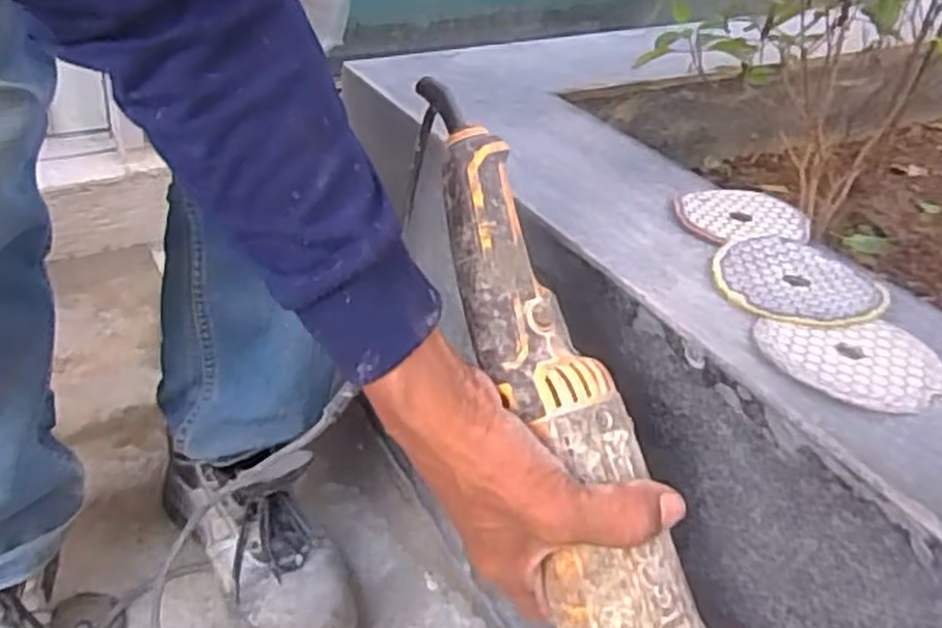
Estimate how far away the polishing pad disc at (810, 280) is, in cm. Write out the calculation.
Edge pixels: (710, 265), (889, 300)
Physical size ≈ 10.6 cm
Size in pixels = √((889 − 710)² + (300 − 265)²) = 182 px
Focal length ≈ 820 px
Depth = focal length × physical size ÷ size in pixels = 820 × 10.6 ÷ 182 = 47.8 cm
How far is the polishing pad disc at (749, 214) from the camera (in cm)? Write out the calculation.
Edge pixels: (676, 216), (807, 217)
Physical size ≈ 8.7 cm
Size in pixels = √((807 − 676)² + (217 − 216)²) = 131 px
Depth = focal length × physical size ÷ size in pixels = 820 × 8.7 ÷ 131 = 54.5 cm
